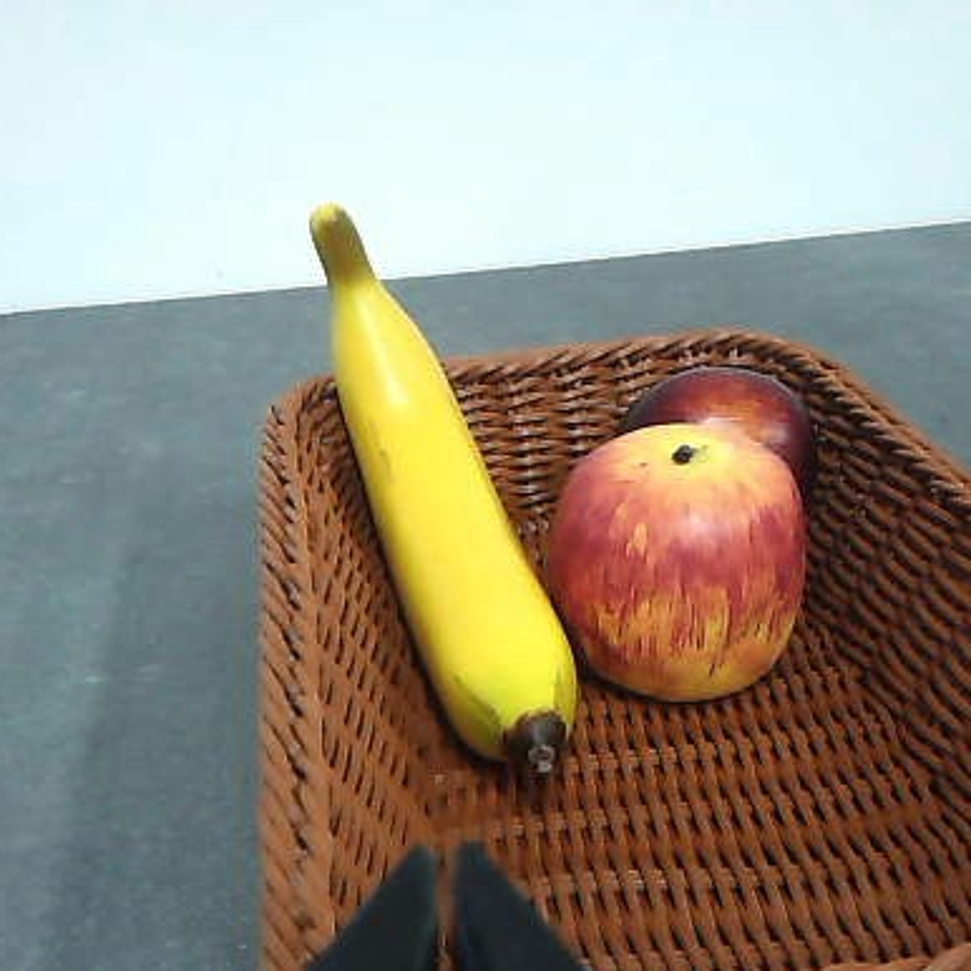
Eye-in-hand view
With the red-yellow apple located at column 675, row 559 as the reference, the yellow banana located at column 491, row 642 lies to the left in the picture.
the on-screen vertical direction for getting the yellow banana located at column 491, row 642 to the brown wicker basket located at column 934, row 854 is down
from the camera's view, the yellow banana located at column 491, row 642 is, relative to the brown wicker basket located at column 934, row 854, on the left.
In this shot, the vertical image direction of the brown wicker basket located at column 934, row 854 with respect to the red-yellow apple located at column 675, row 559 is down.
